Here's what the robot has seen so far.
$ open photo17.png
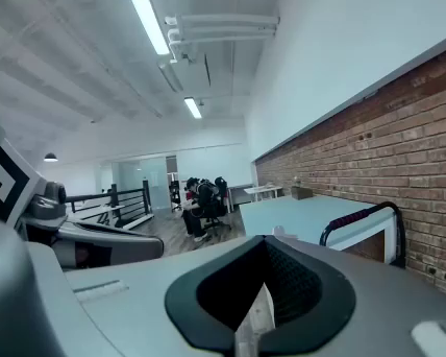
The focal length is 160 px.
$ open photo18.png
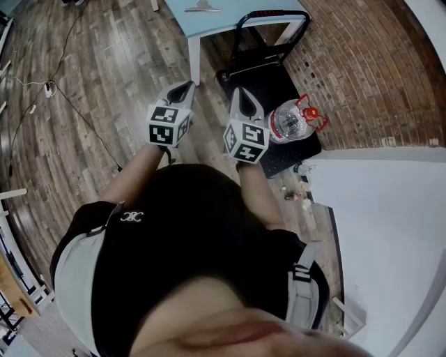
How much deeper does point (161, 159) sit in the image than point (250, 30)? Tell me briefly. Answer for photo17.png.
Point (161, 159) is farther by 418.8 cm.
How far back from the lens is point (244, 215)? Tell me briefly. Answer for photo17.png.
Roughly 123.6 cm.
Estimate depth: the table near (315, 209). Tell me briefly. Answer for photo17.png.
About 95.3 cm.
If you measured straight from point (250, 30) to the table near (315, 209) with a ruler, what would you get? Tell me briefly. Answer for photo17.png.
Best guess: 203.9 cm.
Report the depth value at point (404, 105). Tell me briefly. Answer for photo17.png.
The camera is 36.7 cm from point (404, 105).
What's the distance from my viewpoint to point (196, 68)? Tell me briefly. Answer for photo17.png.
Maybe 218.8 cm.
